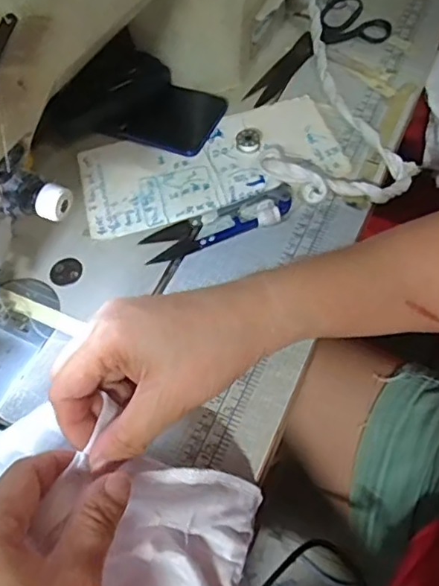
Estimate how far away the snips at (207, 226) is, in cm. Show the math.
Endpoints: (139, 245), (290, 188)
Real size ≈ 12.4 cm
Size in pixels = sqrt((290 - 139)^2 + (245 - 188)^2) = 161 px
Focal length ≈ 580 px
Distance from the camera = focal length * real size / size in pixels = 580 * 12.4 / 161 = 44.7 cm
